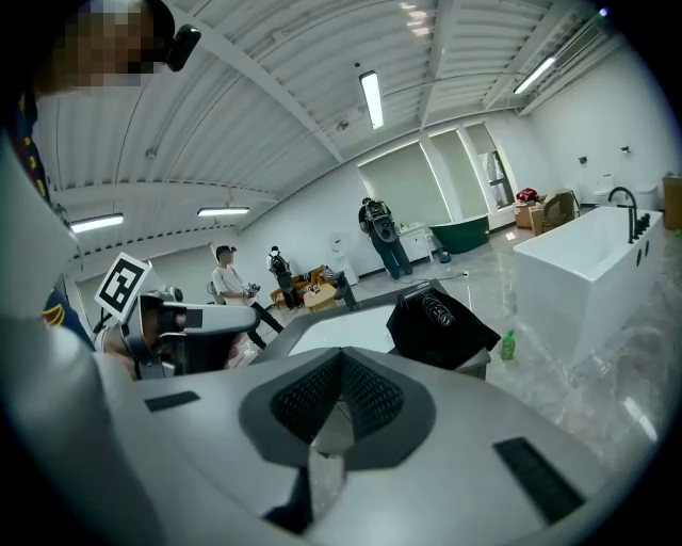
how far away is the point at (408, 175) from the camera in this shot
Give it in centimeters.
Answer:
The camera is 319.1 centimeters from the point at (408, 175).
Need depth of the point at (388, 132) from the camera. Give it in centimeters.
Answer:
273.4 centimeters, roughly.
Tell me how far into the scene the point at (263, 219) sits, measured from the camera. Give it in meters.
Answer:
The depth is 4.290 meters.
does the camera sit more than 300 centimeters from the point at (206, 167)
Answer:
no
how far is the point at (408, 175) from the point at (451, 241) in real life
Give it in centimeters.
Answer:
They're about 176.2 centimeters apart.
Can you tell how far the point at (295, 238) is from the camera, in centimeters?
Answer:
It's 418.5 centimeters away.
